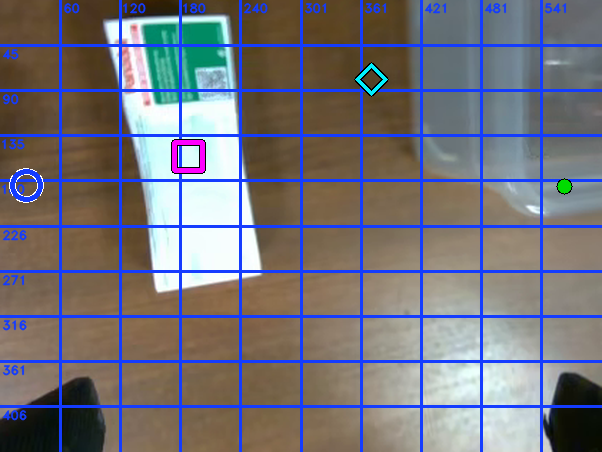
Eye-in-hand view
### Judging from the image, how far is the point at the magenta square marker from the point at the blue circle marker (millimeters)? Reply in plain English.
A straight line from the point at the magenta square marker to the point at the blue circle marker would be 82 mm long.

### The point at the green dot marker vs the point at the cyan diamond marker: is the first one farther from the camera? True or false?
False.

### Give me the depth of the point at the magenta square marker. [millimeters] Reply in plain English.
The depth of the point at the magenta square marker is 212 mm.

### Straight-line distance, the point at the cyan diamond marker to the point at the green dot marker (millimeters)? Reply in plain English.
The distance of the point at the cyan diamond marker from the point at the green dot marker is about 118 mm.

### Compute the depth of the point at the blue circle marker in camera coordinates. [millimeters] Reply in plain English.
Measured from the camera, the point at the blue circle marker is 227 mm away.

